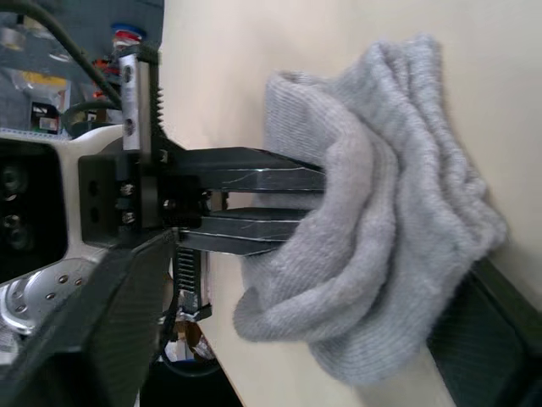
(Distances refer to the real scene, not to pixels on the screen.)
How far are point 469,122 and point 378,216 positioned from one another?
33mm

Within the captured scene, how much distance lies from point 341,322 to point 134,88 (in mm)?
109

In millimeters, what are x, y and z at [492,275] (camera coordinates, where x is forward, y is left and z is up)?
(65, -44, -15)

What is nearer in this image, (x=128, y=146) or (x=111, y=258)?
(x=111, y=258)

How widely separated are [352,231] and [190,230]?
0.08m

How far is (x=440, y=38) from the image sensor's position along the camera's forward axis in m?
0.09

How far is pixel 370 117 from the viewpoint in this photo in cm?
9.2

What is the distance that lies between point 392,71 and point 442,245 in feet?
0.16

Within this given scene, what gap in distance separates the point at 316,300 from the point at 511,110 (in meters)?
0.06

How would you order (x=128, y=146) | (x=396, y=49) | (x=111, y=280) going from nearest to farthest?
(x=111, y=280)
(x=396, y=49)
(x=128, y=146)

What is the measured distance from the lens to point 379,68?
8.6 cm

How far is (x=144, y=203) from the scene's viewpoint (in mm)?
134

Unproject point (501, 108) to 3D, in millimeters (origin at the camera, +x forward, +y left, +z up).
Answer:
(76, -54, 22)

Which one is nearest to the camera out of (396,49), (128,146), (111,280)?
(111,280)

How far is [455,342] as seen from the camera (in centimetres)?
6.8

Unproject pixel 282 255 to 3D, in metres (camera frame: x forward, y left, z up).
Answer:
(0.082, -0.003, -0.013)

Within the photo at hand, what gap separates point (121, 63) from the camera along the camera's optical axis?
0.12m

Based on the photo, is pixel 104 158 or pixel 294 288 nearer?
pixel 294 288

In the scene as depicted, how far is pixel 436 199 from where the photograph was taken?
0.07m

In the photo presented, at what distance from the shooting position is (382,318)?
0.07m

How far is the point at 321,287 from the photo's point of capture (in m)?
0.07

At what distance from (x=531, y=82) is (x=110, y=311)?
0.10 metres

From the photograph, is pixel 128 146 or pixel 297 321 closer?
pixel 297 321
